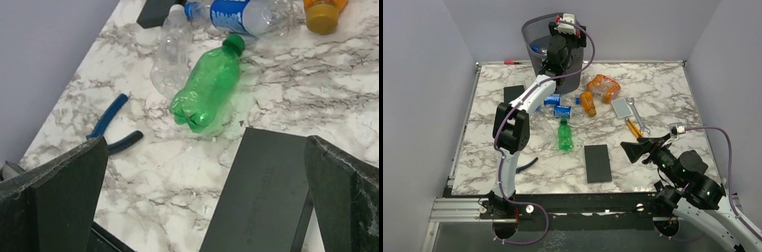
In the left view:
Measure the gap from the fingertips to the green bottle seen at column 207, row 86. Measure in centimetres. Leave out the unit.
29.7
